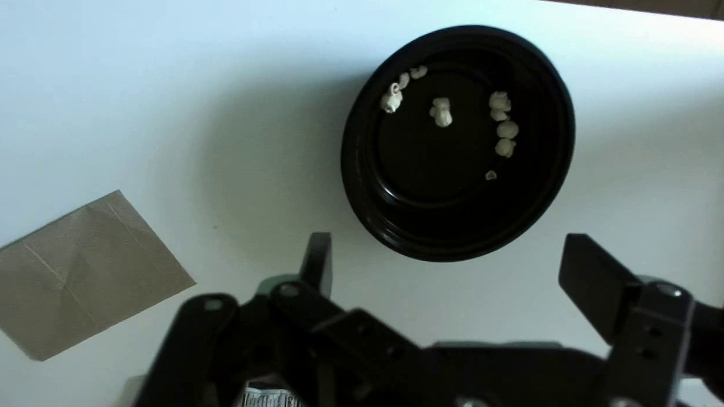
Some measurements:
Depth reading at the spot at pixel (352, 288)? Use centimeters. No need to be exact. The photo places the spot at pixel (352, 288) at a depth of 41 cm.
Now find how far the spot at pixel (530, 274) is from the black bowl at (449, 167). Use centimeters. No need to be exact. The straight-line distance between the black bowl at (449, 167) and the spot at pixel (530, 274) is 16 cm.
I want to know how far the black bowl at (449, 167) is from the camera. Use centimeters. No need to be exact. From the viewpoint of this photo, the black bowl at (449, 167) is 37 cm away.
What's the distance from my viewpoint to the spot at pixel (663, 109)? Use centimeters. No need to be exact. Looking through the camera, the spot at pixel (663, 109) is about 39 cm away.
